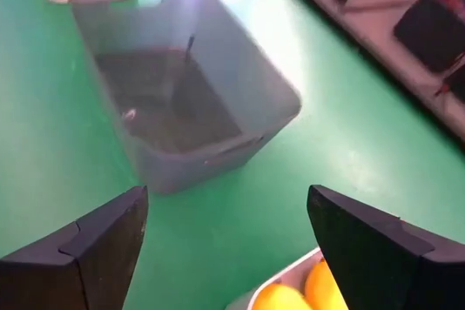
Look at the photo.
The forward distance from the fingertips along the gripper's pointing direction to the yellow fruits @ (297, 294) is 42 mm.
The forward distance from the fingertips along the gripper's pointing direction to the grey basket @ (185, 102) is 210 mm.
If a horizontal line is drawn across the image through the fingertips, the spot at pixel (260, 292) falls below it.
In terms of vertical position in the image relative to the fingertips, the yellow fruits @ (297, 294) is further down.
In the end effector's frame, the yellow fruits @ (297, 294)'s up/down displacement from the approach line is 93 mm down.
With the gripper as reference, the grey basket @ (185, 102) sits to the left.
